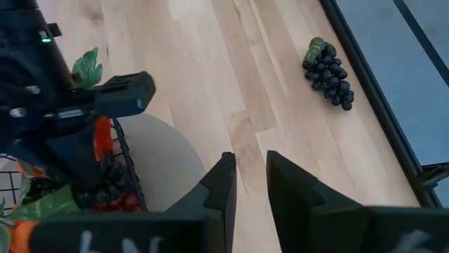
Only counting the approach direction, the carrot seen at (x=103, y=140) is forward of the fingertip plane by 22.3 cm.
In the photo, the carrot seen at (x=103, y=140) is found to the left of the gripper.
To line up with the green leaf seen at (x=86, y=67), the gripper must shift left.
Pointing the TCP at the green leaf seen at (x=86, y=67) means moving it in the image up.
Depth-wise, along the approach, the green leaf seen at (x=86, y=67) lies in front of the fingers by 18.0 cm.
